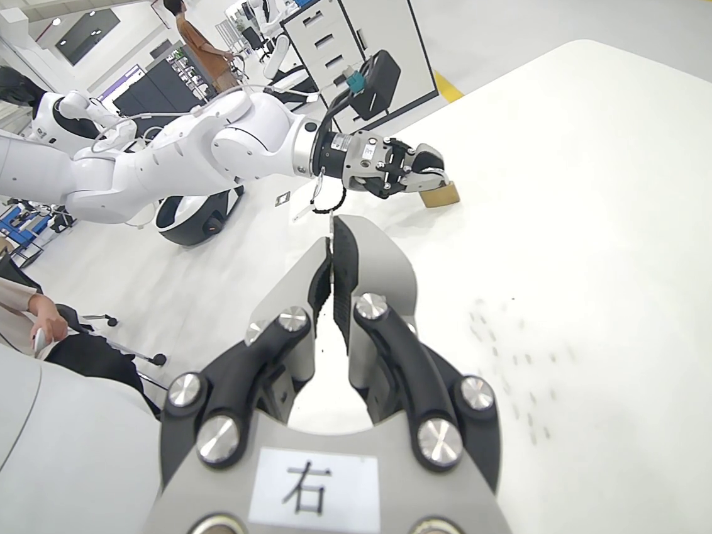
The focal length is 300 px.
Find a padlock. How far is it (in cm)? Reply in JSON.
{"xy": [442, 192], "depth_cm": 37.9}
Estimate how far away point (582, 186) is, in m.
0.303
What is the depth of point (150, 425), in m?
0.404
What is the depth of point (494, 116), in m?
0.458
